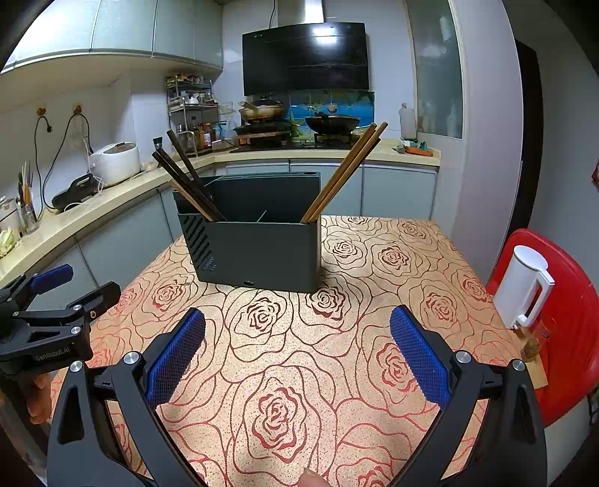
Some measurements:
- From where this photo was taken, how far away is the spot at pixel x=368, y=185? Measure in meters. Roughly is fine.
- 1.08 m
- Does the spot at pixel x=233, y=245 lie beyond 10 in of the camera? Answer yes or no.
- yes
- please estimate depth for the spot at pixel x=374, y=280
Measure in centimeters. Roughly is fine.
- 36 cm
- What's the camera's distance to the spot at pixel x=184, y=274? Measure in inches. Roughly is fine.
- 16 in
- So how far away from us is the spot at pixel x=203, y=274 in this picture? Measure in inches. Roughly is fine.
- 14 in
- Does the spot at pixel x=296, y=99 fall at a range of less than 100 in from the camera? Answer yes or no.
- yes
